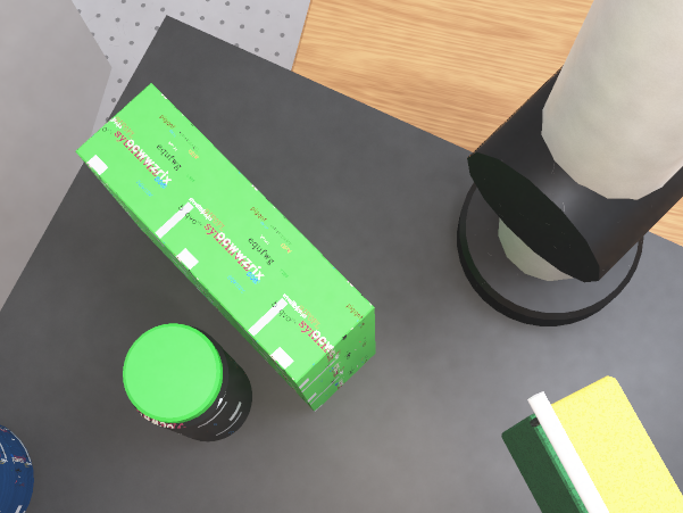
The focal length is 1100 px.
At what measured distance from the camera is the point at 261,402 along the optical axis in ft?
2.524

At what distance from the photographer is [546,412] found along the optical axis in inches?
15.53

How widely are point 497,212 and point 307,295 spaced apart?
12.0 centimetres

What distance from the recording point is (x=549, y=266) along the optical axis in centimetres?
71.0

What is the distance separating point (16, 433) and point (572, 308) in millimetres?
396

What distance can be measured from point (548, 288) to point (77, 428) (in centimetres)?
34.1

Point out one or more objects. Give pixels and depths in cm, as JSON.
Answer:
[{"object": "box", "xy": [234, 246], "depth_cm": 60.9}, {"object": "jar", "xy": [186, 382], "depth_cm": 62.3}]

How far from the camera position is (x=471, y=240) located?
29.71 inches

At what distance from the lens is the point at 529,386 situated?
2.513 ft

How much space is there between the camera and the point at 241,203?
615 millimetres

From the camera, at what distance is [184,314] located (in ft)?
2.576

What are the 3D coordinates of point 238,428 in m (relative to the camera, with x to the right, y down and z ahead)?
(-0.071, 0.118, 0.755)

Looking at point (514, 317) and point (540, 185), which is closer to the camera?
point (540, 185)

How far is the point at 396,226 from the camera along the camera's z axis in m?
0.795

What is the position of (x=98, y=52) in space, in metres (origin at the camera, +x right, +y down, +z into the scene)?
(-0.320, -0.268, 1.439)

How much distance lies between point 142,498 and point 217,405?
0.516ft
